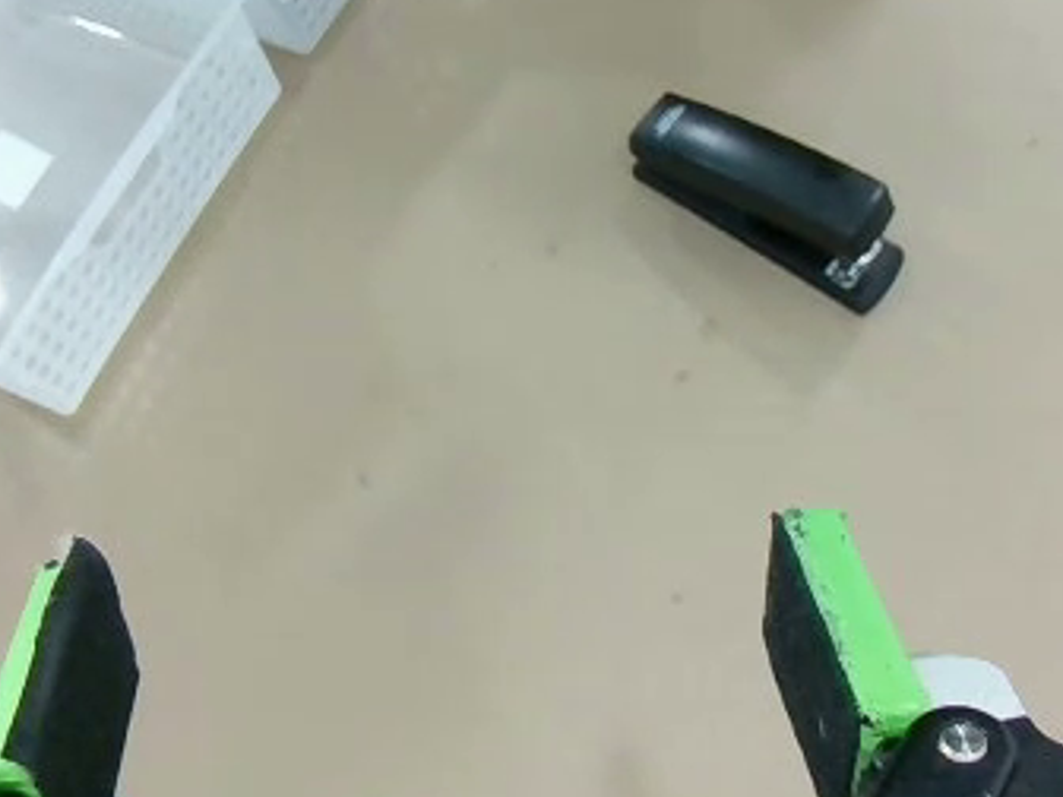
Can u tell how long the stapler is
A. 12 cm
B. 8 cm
A.
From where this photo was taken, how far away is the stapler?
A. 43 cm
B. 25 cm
A.
